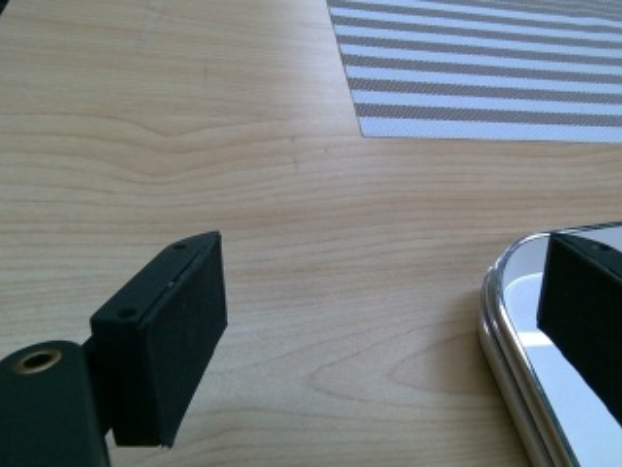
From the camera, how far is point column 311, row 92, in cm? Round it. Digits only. 23
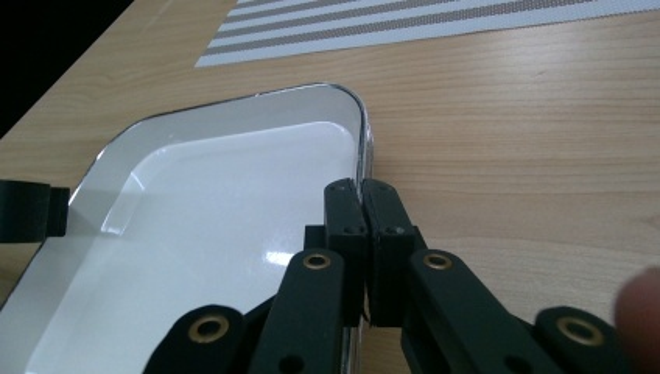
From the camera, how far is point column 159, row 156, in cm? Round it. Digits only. 20
